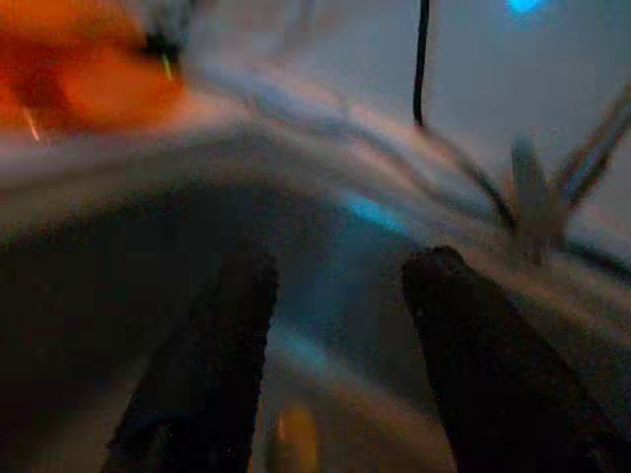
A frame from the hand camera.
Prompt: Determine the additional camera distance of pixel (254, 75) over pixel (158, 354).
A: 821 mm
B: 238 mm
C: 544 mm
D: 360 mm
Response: D

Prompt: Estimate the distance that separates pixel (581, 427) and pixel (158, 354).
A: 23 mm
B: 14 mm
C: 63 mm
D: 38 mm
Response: C

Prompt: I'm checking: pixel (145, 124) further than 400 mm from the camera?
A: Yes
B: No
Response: B

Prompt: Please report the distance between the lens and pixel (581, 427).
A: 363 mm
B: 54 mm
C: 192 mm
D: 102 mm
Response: B

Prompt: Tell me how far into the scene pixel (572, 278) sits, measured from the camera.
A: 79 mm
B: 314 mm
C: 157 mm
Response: B

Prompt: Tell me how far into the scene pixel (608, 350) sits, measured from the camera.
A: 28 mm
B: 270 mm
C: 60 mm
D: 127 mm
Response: B

